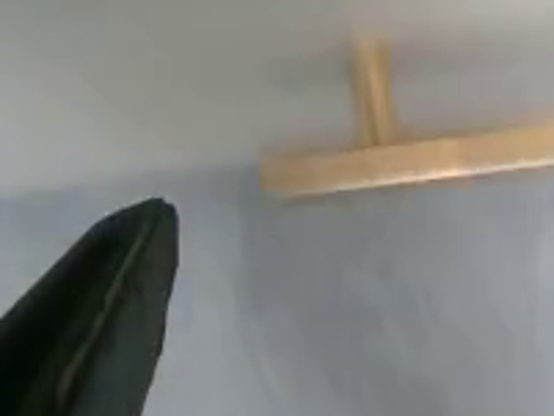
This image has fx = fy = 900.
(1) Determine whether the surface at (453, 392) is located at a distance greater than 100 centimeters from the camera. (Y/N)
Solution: N
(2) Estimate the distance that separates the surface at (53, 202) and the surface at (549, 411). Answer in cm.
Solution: Approximately 41 centimeters
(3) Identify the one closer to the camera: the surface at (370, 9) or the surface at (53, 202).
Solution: The surface at (370, 9)
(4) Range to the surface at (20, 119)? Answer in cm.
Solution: Approximately 47 centimeters
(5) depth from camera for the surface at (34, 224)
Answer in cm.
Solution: Approximately 77 centimeters
